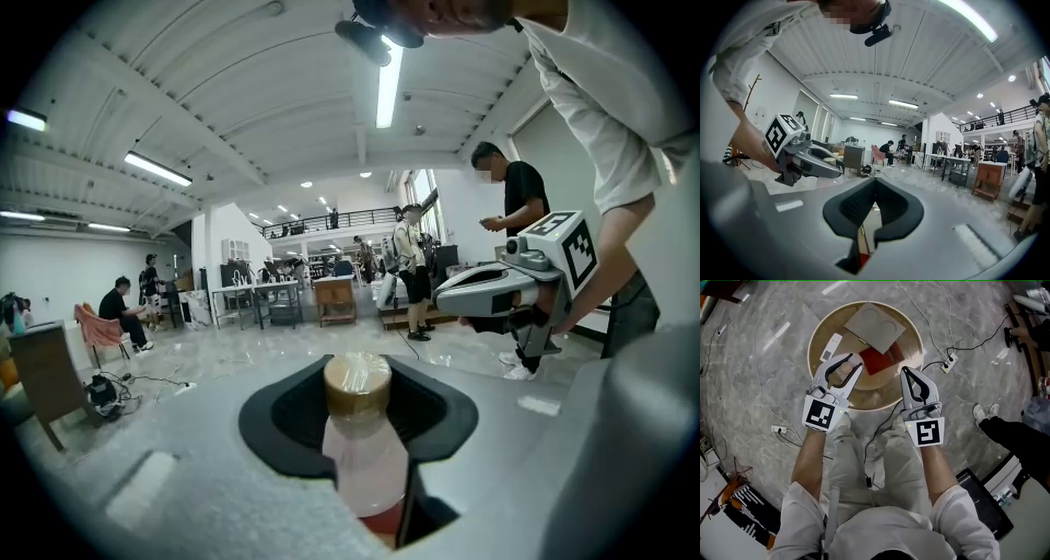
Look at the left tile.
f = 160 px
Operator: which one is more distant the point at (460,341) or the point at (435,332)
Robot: the point at (435,332)
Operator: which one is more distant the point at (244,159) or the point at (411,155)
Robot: the point at (411,155)
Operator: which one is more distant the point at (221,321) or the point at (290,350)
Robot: the point at (221,321)
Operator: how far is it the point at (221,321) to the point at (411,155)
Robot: around 15.7 feet
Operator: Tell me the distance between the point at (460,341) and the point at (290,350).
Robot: around 6.0 feet
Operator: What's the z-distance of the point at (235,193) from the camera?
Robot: around 8.7 feet
